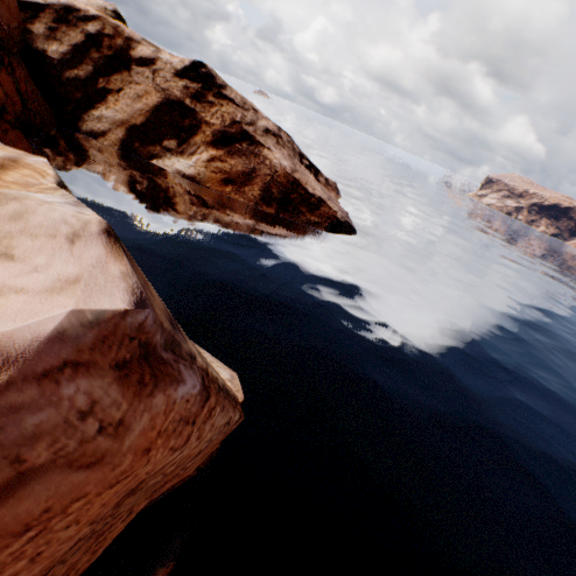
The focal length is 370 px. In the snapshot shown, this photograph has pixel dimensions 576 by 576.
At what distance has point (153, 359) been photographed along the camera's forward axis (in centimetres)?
503

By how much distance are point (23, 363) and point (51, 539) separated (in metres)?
2.33

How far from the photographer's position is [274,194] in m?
35.9

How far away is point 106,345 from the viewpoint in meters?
4.29

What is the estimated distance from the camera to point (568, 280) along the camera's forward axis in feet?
214

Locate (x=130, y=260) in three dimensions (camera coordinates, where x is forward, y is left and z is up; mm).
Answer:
(5242, 2155, 375)

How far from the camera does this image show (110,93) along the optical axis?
3607cm

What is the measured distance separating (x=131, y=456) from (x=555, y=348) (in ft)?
123

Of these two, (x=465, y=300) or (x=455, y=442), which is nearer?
(x=455, y=442)

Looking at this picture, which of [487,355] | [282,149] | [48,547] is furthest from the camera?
[282,149]

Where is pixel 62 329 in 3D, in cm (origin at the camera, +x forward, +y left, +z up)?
(400, 234, -43)

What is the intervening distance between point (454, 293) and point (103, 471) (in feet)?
116

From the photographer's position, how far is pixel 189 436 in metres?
5.89

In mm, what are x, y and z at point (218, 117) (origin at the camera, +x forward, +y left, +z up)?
(36144, 6522, 16246)

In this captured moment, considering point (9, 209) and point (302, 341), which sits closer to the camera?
point (9, 209)

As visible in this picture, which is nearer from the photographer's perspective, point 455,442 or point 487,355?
point 455,442

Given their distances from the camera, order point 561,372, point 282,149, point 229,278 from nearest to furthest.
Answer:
point 229,278, point 561,372, point 282,149

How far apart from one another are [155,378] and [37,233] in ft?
7.33

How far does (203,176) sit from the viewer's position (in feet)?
117

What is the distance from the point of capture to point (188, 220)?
27216 millimetres

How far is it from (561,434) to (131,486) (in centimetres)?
2334

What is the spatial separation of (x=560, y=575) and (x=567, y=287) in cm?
5984

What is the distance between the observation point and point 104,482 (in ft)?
14.6
